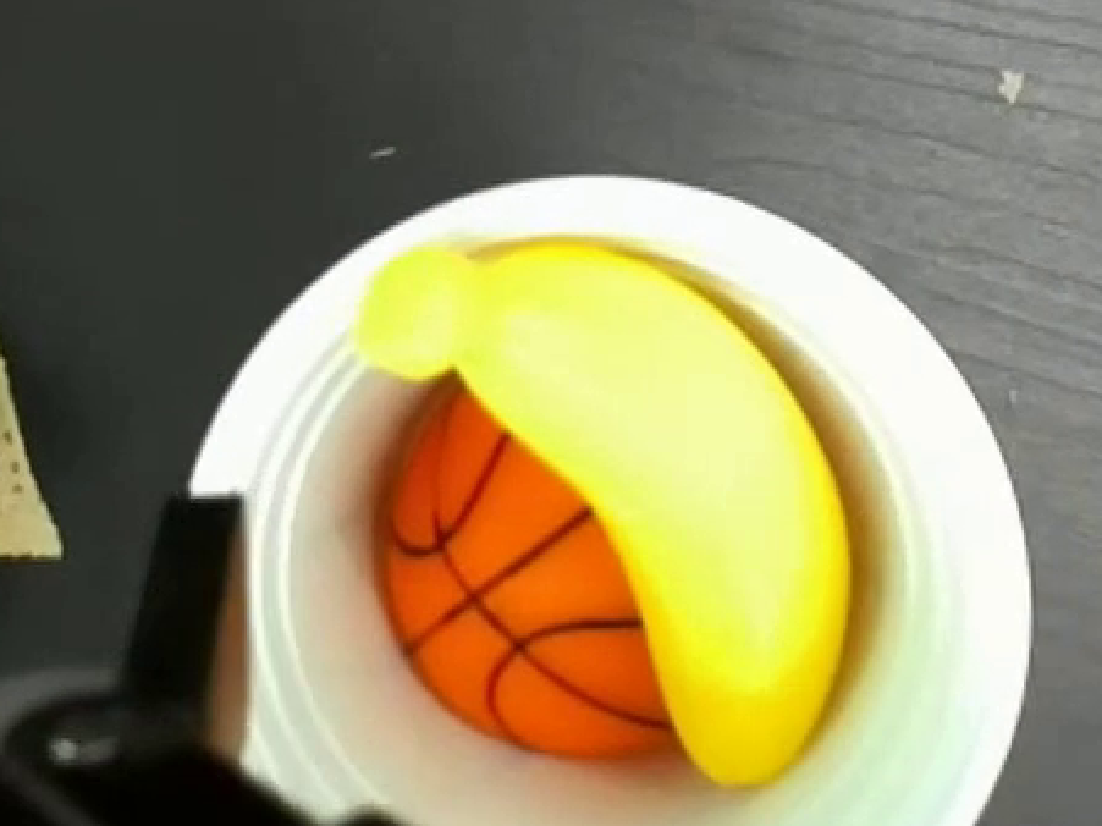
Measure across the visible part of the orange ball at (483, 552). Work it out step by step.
Real size ≈ 5.5 cm
Edges: (417, 419), (586, 755)
Size in the image = sqrt((586 - 417)^2 + (755 - 419)^2) = 376 px
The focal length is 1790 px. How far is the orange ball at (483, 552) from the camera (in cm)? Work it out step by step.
Depth = focal length * real size / size in the image = 1790 * 5.5 / 376 = 26.2 cm
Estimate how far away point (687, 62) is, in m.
0.322
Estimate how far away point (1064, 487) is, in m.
0.316
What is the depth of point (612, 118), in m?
0.324
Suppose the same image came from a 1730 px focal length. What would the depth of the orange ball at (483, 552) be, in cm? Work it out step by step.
Depth = focal length * real size / size in the image = 1730 * 5.5 / 376 = 25.3 cm
